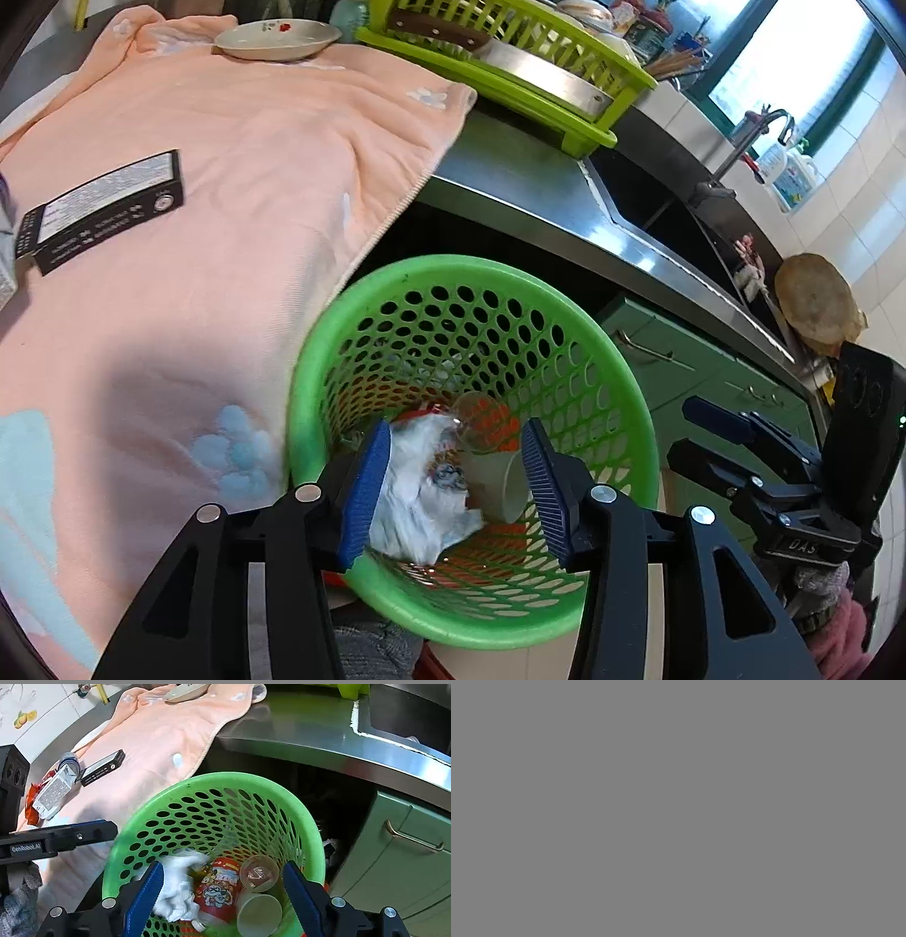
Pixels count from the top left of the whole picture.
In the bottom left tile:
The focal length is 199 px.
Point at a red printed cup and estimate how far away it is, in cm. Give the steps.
Location: (219, 892)
Endpoints: (197, 887), (236, 894)
Apparent span = sqrt((236 - 197)^2 + (894 - 887)^2) = 40 px
Actual span ≈ 6.2 cm
Distance from the camera = focal length * actual span / apparent span = 199 * 6.2 / 40 = 30.8 cm
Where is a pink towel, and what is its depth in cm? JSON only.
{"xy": [157, 738], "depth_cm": 35.7}
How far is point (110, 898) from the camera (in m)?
0.075
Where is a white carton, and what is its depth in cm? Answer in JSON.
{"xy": [55, 795], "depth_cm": 29.3}
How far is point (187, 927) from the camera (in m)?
0.323
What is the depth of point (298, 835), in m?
0.209
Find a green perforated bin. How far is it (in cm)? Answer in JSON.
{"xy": [209, 786], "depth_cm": 29.7}
